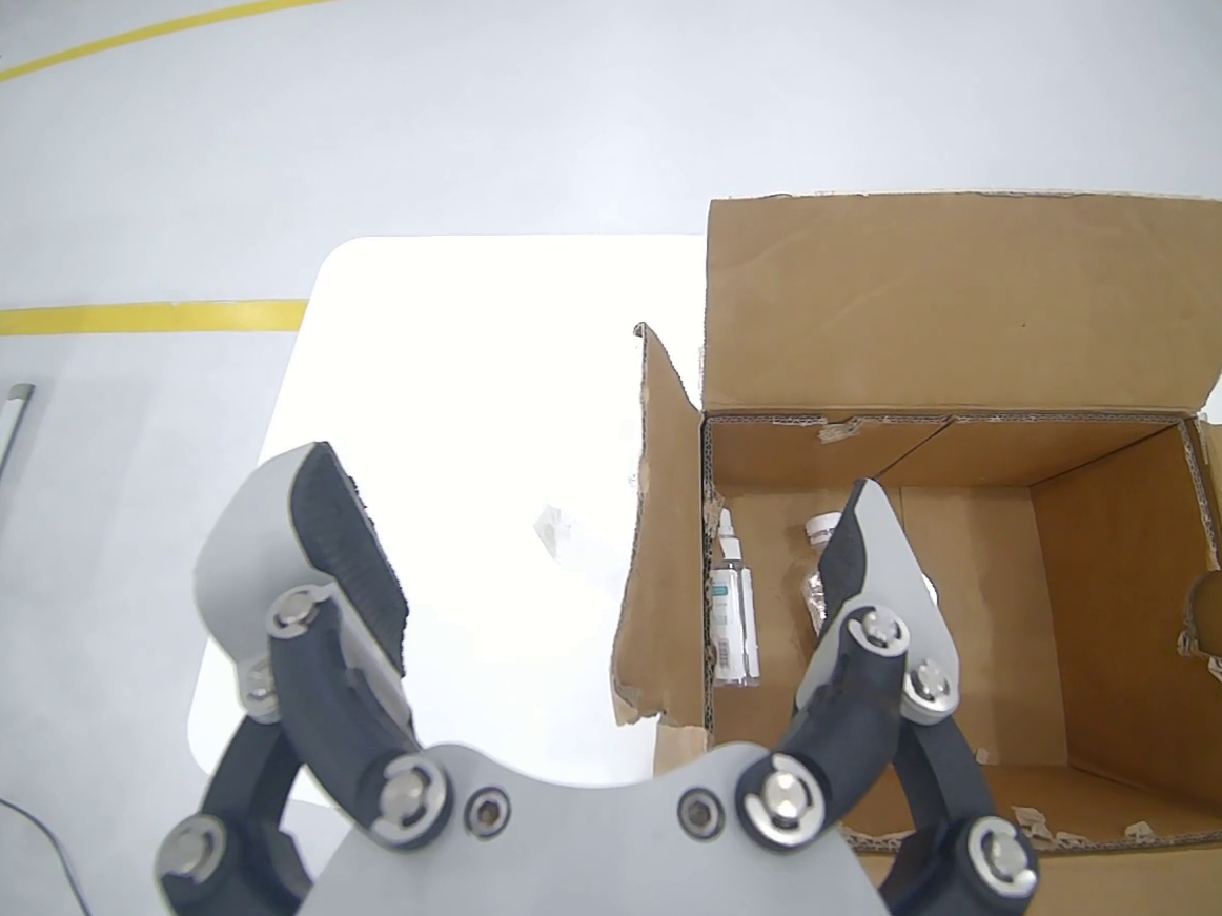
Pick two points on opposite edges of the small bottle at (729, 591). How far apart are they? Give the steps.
True size ≈ 14.3 cm
Opposite edges: (722, 508), (738, 686)
Size in the image = √((738 - 722)² + (686 - 508)²) = 179 px
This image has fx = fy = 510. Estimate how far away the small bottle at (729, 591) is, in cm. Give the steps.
Distance = focal length × true size / size in the image = 510 × 14.3 / 179 = 40.7 cm
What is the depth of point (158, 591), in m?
1.140
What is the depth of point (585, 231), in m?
1.310
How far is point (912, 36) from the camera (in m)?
1.399
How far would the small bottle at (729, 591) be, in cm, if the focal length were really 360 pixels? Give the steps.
Distance = focal length × true size / size in the image = 360 × 14.3 / 179 = 28.8 cm
